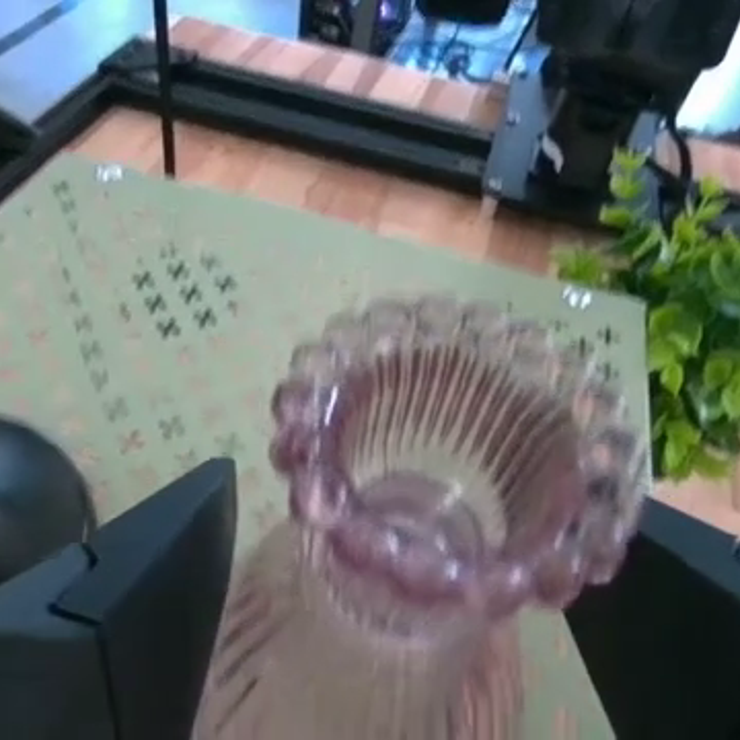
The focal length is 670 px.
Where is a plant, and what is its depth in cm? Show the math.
Location: (706, 274)
Endpoints: (670, 479), (734, 233)
Apparent span = sqrt((734 - 670)**2 + (479 - 233)**2) = 254 px
Actual span ~ 8.7 cm
Depth = focal length * actual span / apparent span = 670 * 8.7 / 254 = 22.9 cm
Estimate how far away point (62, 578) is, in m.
0.066
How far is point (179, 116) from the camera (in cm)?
52.8
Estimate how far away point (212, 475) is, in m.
0.097
